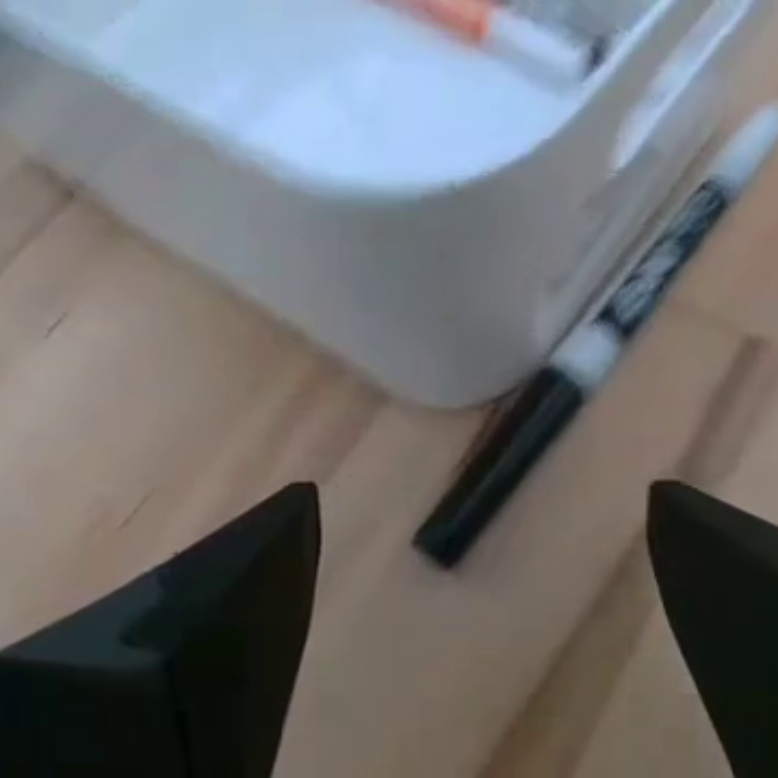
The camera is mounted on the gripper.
Input: Along the gripper's forward direction, how far do the fingertips have left to the black-and-white marker located at 597,345 (meters)? Round it. Digits only.
Output: 0.05
Input: Given the wrist camera frame, should the end effector be moved up or down to point directly at the black-and-white marker located at 597,345?
Output: up
Input: so is the black-and-white marker located at 597,345 left of the tool tip or what
Output: No.
